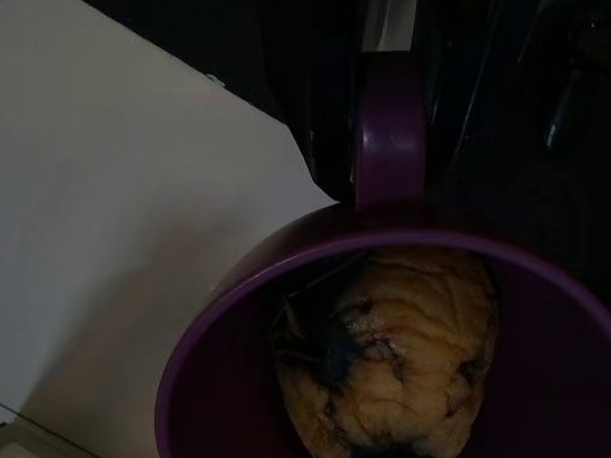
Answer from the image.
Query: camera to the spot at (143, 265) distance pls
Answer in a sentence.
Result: The scene depth at the spot at (143, 265) is 699 mm.
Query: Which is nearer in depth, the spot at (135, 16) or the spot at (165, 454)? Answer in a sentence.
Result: Weighing the spot at (135, 16) against the spot at (165, 454) for camera distance, the nearer is the spot at (165, 454).
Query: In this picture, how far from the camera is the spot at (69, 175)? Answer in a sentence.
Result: The range from the camera to the spot at (69, 175) is 690 mm.
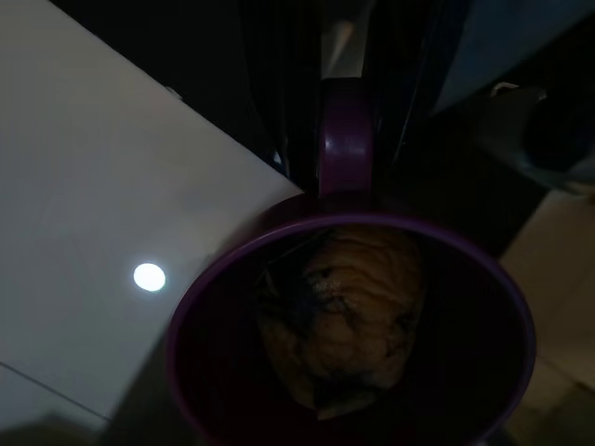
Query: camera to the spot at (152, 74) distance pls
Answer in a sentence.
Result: The scene depth at the spot at (152, 74) is 602 mm.
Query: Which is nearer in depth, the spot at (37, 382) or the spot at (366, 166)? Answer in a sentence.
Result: Weighing the spot at (37, 382) against the spot at (366, 166) for camera distance, the nearer is the spot at (366, 166).
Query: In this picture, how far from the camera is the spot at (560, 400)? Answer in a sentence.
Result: The range from the camera to the spot at (560, 400) is 852 mm.
